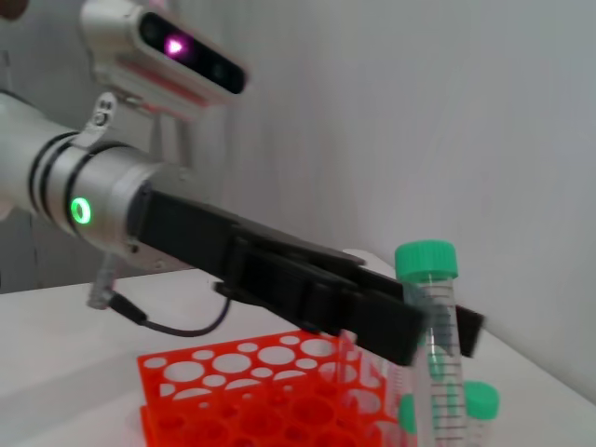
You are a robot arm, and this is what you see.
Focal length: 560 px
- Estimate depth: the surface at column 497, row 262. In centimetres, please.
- That's 58.6 cm.
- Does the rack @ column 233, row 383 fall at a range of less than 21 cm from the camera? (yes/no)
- No.
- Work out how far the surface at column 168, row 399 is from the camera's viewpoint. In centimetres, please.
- 40.0 cm from the camera.
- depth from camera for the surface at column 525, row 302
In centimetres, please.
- Close to 56.0 cm.
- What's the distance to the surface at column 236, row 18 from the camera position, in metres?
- I'd say 1.083 m.
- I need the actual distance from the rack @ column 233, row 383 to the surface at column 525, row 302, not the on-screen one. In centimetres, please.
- About 30.8 cm.
